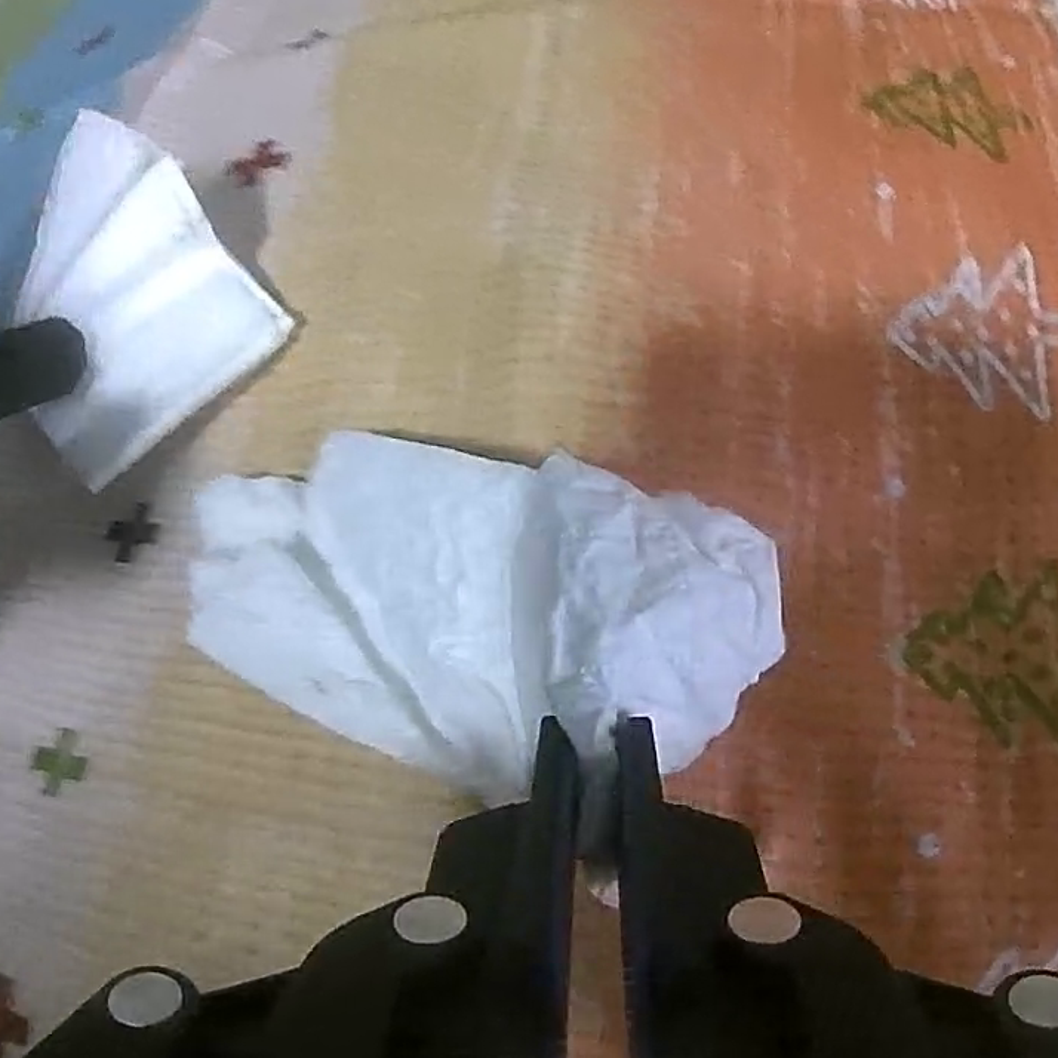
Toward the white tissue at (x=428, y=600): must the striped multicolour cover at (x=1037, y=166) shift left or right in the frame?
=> left
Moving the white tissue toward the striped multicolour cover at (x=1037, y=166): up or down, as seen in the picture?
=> up
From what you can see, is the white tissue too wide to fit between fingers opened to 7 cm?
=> no
